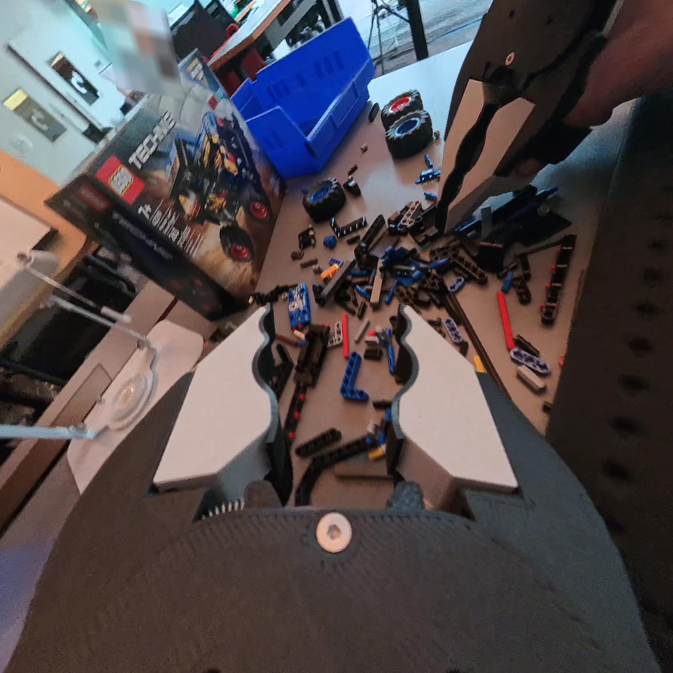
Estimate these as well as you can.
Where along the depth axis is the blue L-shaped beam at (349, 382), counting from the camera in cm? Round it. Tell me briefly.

Depth: 23 centimetres.

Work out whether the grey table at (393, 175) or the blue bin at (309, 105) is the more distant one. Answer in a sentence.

That would be the blue bin.

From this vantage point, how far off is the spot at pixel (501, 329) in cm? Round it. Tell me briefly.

Estimated at 20 centimetres.

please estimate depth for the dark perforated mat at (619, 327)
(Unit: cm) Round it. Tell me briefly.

About 15 centimetres.

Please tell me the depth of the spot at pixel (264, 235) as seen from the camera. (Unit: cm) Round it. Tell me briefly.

Approximately 41 centimetres.

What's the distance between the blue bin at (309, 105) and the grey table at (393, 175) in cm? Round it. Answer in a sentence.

The distance is about 36 centimetres.

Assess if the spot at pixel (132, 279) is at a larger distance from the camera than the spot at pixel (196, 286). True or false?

True.

